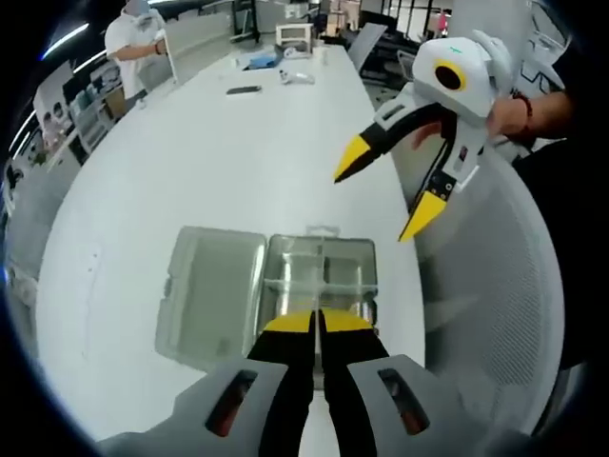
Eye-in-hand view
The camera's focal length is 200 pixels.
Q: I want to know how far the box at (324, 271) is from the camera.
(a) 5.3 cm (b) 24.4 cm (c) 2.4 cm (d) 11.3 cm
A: b
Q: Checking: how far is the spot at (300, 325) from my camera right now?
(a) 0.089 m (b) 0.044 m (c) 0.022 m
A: a
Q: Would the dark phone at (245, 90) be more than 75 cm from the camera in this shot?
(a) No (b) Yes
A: a
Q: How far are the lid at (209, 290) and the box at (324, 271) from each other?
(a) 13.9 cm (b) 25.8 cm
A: a
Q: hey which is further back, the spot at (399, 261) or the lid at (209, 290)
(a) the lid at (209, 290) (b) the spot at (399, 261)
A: b
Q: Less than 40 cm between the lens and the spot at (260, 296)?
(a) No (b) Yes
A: b
